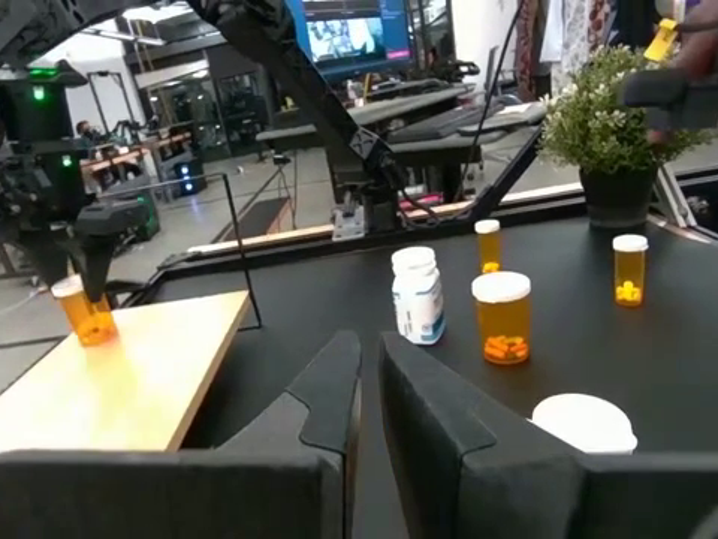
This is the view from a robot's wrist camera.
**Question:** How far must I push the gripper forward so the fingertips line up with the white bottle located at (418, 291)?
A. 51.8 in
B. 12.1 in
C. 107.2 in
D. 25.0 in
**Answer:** B.

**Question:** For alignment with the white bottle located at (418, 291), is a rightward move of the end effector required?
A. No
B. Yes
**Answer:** B.

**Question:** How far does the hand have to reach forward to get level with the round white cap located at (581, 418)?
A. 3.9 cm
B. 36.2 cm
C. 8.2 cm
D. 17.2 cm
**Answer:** C.

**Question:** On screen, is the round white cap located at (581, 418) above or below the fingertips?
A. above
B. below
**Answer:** B.

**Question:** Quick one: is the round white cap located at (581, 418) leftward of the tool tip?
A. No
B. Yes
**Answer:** A.

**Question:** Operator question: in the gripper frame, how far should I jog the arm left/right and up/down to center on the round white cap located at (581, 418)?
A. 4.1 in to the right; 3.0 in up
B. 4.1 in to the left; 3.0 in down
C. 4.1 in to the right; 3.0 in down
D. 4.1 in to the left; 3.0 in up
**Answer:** C.

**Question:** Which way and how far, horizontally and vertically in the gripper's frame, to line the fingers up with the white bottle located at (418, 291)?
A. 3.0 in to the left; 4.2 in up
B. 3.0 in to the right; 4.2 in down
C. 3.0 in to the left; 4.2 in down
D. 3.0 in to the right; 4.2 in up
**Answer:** B.

